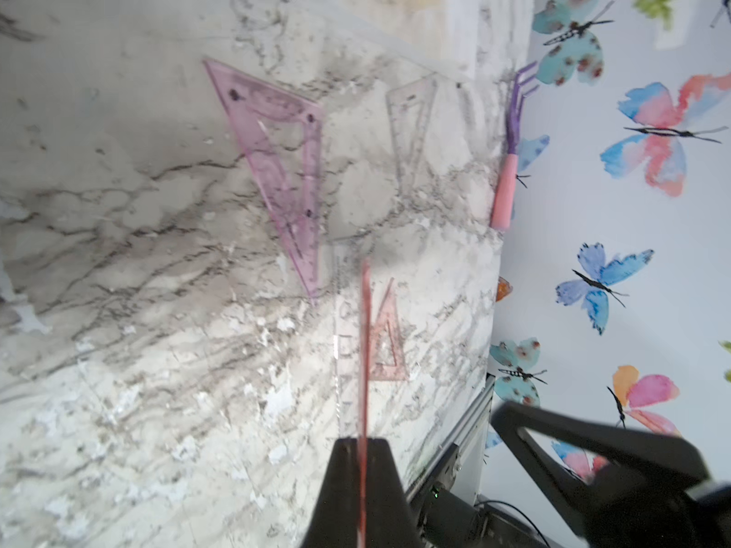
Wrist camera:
From where this photo was taken, how far away is the point at 551,215? Answer: 543 millimeters.
From where this photo was taken, how far away is the point at 216,181? Answer: 142 millimeters.
From where this photo was taken, how far away is the point at 289,44? Answer: 161 millimeters.
From where this photo was taken, how far away is the point at 301,143? Answer: 176 millimeters.
From where this photo was taken, how far away is the point at 128,50? Answer: 110 millimeters.
From where this photo was taken, how far away is the point at 716,109? Answer: 417 millimeters.
What depth would a depth sensor at the camera report for the point at 151,282? Answer: 127 millimeters.
